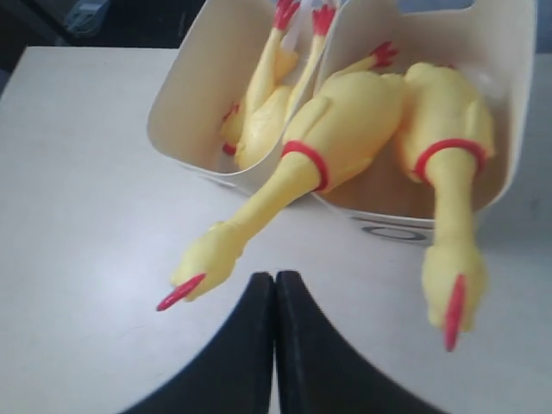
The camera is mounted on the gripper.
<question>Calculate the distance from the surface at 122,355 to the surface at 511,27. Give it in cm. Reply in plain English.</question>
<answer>The surface at 511,27 lies at a distance from the surface at 122,355 of about 59 cm.</answer>
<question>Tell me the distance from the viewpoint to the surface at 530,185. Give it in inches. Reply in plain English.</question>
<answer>The surface at 530,185 is at a depth of 18 in.</answer>
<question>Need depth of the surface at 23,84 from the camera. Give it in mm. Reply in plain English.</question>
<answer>In camera coordinates, the surface at 23,84 has a depth of 861 mm.</answer>
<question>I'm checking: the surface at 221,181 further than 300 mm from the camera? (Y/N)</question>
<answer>Y</answer>
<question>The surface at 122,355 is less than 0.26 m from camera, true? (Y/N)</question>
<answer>N</answer>
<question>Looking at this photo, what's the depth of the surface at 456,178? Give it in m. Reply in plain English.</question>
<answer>Seen from the camera, the surface at 456,178 lies at a depth of 0.33 m.</answer>
